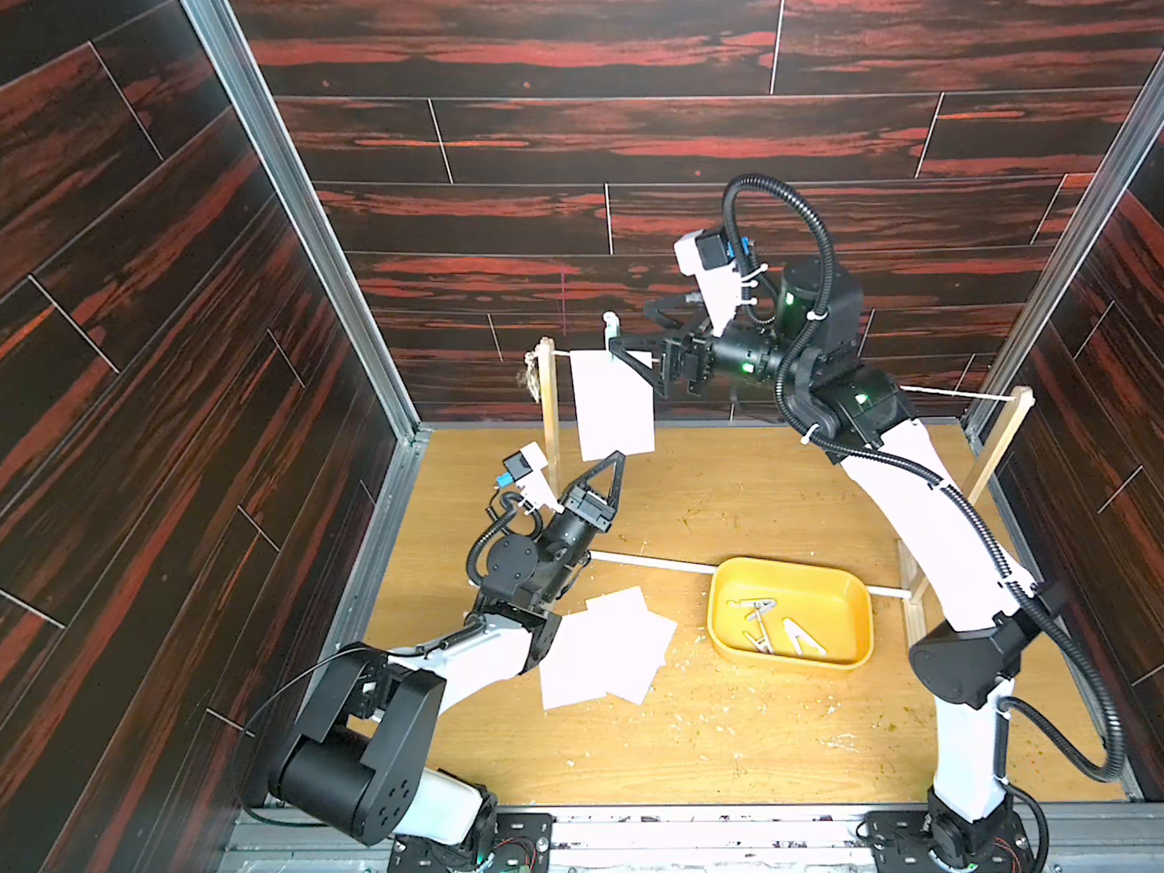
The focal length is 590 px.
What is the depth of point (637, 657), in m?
0.91
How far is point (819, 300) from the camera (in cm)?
48.2
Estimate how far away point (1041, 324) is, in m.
1.04
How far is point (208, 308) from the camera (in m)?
0.72
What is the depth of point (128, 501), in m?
0.62
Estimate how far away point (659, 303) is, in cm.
64.0
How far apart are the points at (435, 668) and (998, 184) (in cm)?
98.3
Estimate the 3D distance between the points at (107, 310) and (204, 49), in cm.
37.9
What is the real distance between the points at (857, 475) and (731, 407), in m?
0.72
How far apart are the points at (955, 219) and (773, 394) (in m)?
0.60
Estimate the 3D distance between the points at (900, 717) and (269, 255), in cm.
112.1
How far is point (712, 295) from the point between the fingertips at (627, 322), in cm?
11.1
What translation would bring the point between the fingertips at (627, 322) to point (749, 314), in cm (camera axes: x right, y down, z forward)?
12.0, 0.8, -5.7
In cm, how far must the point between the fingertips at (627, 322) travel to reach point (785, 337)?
18.0
